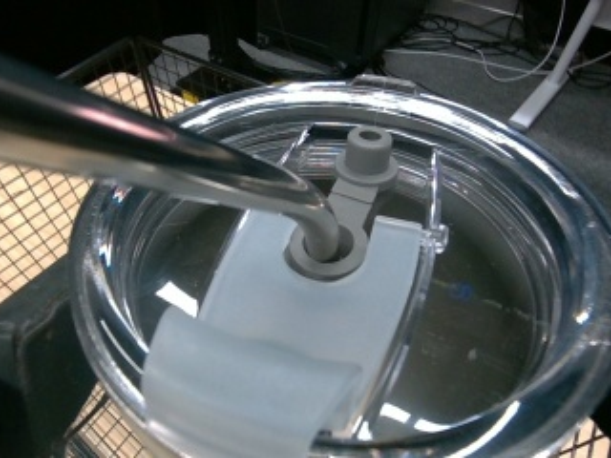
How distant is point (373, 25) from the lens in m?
1.492

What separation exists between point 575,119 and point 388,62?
2.368 feet

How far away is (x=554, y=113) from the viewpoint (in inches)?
60.97

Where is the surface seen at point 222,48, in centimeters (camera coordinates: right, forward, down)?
(-31.1, 152.4, -67.2)

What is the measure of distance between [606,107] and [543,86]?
231mm

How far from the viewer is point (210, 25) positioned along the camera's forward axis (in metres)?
1.476

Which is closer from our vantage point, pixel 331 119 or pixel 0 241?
pixel 331 119

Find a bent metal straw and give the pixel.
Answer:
(69,123)

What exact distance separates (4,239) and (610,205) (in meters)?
1.493

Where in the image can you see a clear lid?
[489, 315]

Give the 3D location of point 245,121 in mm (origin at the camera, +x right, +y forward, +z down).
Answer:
(-17, 115, -30)

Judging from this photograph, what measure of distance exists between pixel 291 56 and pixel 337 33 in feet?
0.749

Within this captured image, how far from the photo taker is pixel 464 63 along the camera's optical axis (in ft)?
5.745

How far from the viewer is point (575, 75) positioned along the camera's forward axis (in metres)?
1.674

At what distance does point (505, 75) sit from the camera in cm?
170.2

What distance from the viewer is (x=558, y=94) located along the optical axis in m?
1.628

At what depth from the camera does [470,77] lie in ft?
5.526

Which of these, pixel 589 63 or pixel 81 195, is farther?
pixel 589 63

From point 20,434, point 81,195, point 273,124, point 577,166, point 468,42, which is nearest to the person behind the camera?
point 20,434
